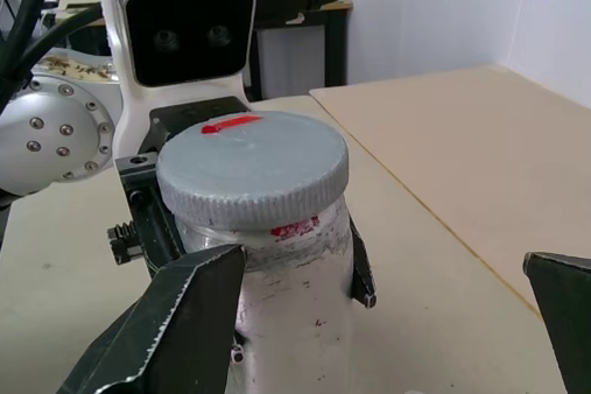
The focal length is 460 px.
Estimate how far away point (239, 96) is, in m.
0.19
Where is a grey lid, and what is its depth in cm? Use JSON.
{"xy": [268, 173], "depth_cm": 11.4}
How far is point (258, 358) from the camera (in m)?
0.13
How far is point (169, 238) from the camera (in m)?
0.14
